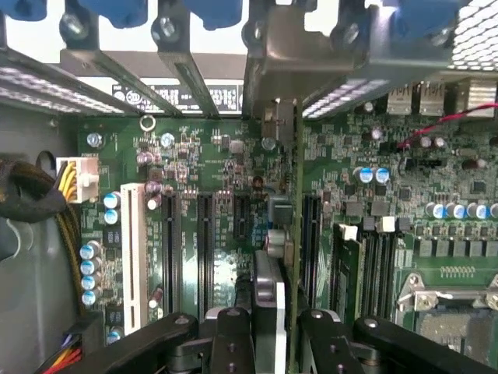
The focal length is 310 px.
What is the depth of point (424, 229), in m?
0.186
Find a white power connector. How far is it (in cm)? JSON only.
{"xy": [87, 165], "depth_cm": 16.2}
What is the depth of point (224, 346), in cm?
8.6
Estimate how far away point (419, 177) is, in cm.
18.3
